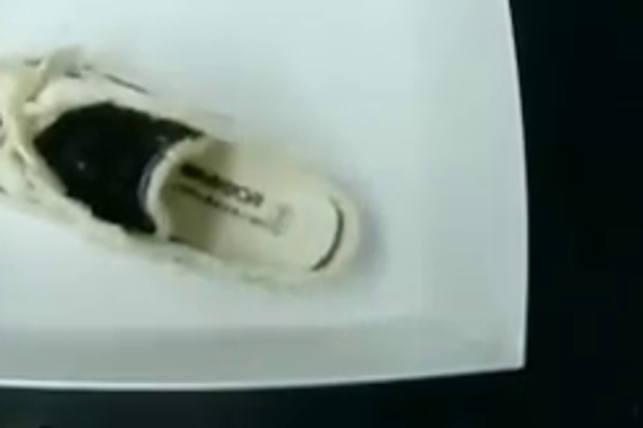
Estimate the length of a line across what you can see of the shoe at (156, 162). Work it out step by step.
Real size ≈ 7.8 cm
Edges: (116, 246), (181, 111)
Size in the image = sqrt((181 - 116)^2 + (246 - 111)^2) = 150 px
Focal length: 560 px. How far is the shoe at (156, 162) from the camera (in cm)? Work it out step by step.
Depth = focal length * real size / size in the image = 560 * 7.8 / 150 = 29.1 cm
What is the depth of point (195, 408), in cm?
34.4
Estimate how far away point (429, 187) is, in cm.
32.3
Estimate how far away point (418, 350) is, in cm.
25.4
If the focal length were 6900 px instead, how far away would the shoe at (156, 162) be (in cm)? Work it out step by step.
Depth = focal length * real size / size in the image = 6900 * 7.8 / 150 = 358.8 cm
